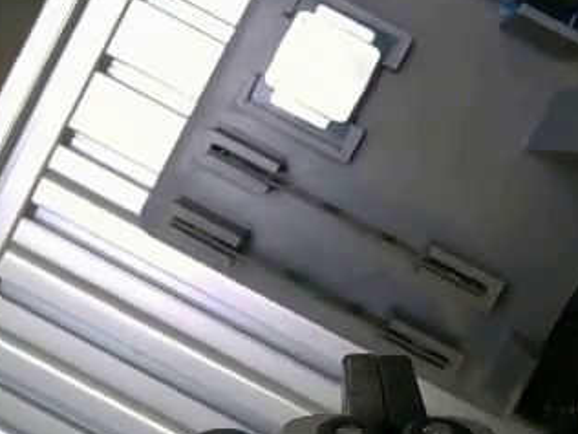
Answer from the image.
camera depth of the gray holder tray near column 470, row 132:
12.8 inches.
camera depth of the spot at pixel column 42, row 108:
13.8 inches.
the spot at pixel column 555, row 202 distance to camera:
12.8 inches.
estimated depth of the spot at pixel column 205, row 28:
13.4 inches.
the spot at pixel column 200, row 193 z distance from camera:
13.3 inches.
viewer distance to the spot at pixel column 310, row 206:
13.2 inches.
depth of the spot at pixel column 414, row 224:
13.1 inches.
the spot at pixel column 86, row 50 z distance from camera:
13.6 inches.
